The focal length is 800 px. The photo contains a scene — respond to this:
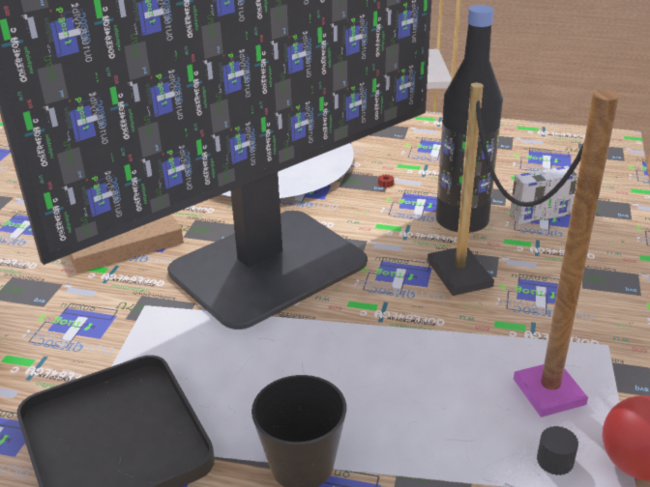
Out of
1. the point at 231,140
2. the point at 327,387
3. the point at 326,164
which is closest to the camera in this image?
the point at 327,387

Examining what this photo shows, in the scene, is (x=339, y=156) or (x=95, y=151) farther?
(x=339, y=156)

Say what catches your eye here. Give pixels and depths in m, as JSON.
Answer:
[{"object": "bottle", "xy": [457, 128], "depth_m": 1.023}, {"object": "tray", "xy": [116, 430], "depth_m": 0.816}, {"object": "box", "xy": [538, 188], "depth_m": 1.094}, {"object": "monitor", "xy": [198, 124], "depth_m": 0.872}]

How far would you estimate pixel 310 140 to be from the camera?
38.95 inches

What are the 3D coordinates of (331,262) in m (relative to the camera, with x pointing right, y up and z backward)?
(0.008, -0.024, -1.036)

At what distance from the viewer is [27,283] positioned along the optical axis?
3.380 feet

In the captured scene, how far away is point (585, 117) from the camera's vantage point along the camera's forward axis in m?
2.810

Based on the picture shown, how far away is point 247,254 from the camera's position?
40.11 inches

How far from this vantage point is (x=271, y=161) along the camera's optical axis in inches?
37.91

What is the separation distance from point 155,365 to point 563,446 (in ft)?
1.441

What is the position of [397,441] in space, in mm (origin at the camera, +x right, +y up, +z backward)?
(72, -197, -799)

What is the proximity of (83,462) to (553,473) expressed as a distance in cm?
45.2

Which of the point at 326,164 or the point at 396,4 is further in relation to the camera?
the point at 326,164

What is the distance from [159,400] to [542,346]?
428mm

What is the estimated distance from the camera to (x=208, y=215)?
3.787ft

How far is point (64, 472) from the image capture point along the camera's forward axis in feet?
2.539

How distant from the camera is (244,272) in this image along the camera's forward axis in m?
1.021

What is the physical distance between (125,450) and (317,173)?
568 millimetres
